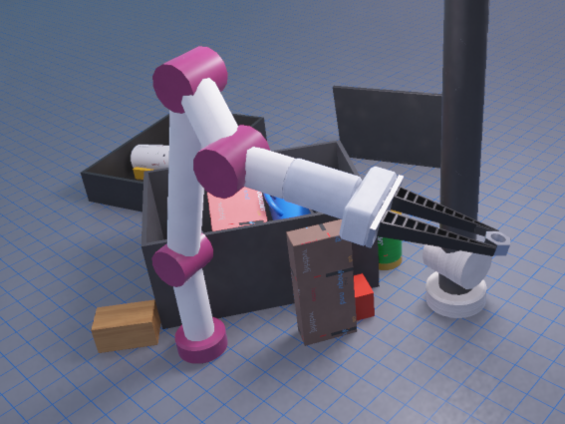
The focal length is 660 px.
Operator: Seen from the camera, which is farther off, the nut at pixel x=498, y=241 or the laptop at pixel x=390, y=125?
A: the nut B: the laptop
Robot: B
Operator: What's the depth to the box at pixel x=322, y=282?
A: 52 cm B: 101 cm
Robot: B
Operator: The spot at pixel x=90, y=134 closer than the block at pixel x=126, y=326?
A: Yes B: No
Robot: B
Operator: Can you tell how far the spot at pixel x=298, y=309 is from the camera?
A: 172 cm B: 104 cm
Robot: B
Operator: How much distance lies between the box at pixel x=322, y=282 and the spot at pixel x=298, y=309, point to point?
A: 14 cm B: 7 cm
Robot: B
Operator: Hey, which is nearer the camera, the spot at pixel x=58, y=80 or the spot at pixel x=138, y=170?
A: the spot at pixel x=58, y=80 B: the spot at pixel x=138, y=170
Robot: B
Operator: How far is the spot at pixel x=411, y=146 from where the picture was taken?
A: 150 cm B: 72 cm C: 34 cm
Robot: A
